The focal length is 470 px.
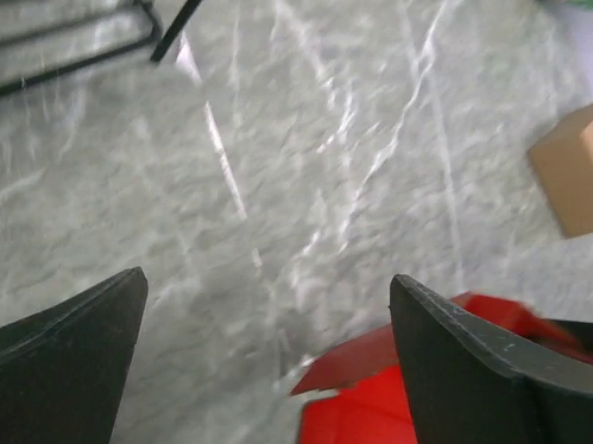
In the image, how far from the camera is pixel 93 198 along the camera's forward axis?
0.611 feet

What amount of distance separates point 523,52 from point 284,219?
40.9 centimetres

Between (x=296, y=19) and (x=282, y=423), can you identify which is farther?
(x=296, y=19)

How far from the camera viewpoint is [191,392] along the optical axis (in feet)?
0.63

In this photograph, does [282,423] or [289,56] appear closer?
[282,423]

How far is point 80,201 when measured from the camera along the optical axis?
183mm

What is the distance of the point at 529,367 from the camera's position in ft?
0.25

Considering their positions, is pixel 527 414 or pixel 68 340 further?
pixel 68 340

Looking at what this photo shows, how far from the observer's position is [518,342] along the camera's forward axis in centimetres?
9.1

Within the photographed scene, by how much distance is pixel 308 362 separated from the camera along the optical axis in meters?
0.23

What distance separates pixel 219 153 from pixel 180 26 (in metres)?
0.06

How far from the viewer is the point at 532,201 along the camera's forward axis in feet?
1.42

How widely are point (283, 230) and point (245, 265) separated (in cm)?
3.1

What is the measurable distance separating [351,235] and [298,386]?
9.2 centimetres

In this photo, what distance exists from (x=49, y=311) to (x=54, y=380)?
0.02 meters

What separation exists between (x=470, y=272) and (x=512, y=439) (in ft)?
0.93

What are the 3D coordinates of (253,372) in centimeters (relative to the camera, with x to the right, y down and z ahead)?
(-2.0, 6.9, 21.1)

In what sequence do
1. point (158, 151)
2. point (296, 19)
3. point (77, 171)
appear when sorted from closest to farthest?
point (77, 171)
point (158, 151)
point (296, 19)

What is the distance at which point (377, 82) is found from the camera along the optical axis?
12.92 inches

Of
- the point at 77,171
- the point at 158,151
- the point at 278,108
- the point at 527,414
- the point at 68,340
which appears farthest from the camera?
the point at 278,108

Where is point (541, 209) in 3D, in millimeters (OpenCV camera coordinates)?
(228, -12, 438)

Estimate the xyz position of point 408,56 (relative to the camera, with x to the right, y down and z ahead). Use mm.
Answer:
(86, -128, 362)

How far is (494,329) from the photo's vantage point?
0.10 m
